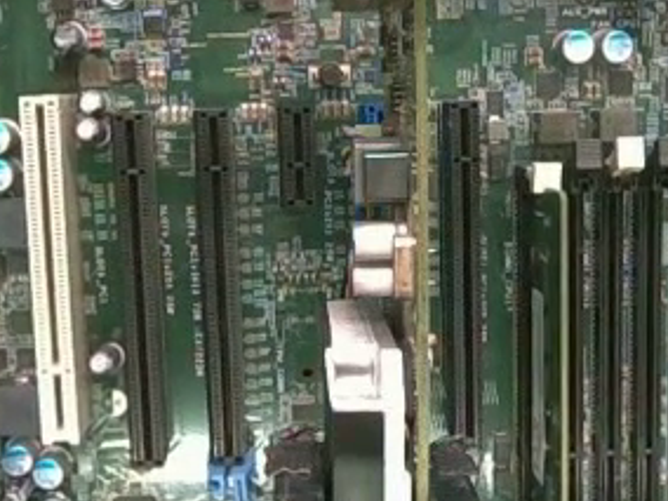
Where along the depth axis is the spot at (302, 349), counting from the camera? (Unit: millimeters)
About 242 mm
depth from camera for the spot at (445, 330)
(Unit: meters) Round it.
About 0.24 m
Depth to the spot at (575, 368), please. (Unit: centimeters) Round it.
About 24 cm
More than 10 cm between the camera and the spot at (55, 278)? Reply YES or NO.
YES
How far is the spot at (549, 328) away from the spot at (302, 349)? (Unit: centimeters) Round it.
About 6 cm
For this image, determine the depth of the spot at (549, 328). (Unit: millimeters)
About 236 mm
